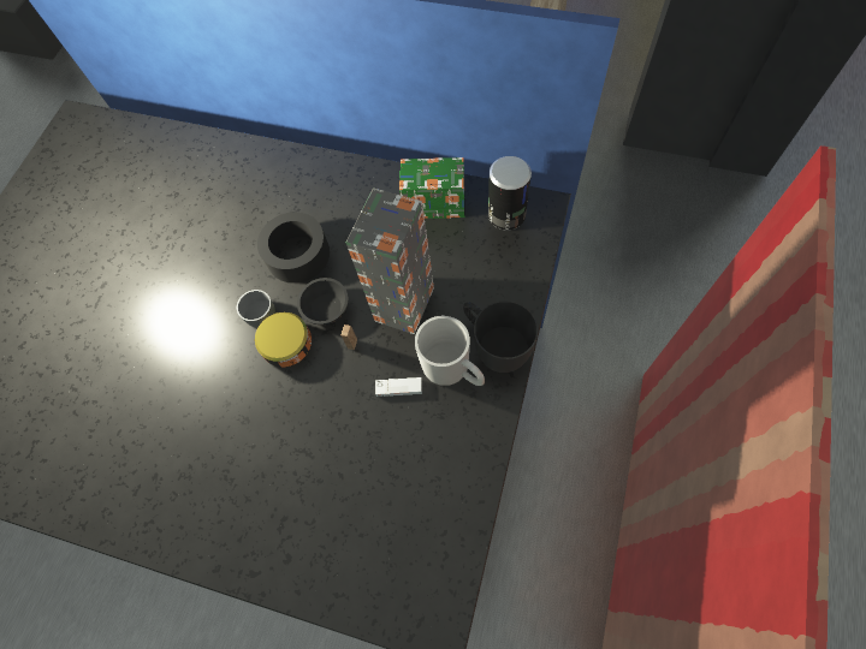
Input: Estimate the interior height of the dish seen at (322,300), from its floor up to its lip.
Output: 2.6cm
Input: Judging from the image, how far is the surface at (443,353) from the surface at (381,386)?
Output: 11.0cm
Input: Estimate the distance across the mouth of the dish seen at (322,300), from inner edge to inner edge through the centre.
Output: 7.5cm
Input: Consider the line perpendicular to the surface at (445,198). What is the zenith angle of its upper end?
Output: 90 degrees
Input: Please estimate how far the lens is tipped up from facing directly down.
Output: 25 degrees
